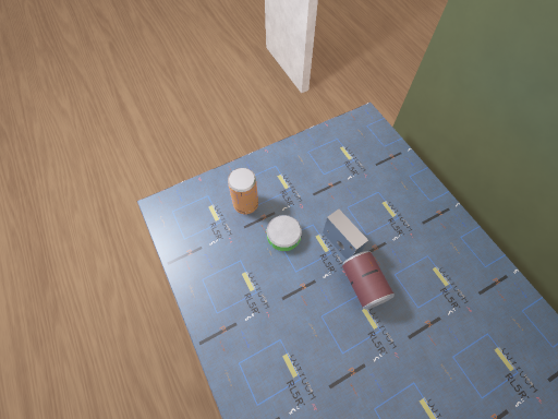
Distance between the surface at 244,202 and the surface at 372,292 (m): 0.353
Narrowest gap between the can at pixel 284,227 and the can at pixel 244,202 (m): 0.058
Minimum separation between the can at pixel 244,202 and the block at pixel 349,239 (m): 0.179
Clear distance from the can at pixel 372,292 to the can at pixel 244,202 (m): 0.258
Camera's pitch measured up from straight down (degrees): 27
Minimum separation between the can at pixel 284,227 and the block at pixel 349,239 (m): 0.055
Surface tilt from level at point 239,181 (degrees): 0
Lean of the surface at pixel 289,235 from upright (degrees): 90
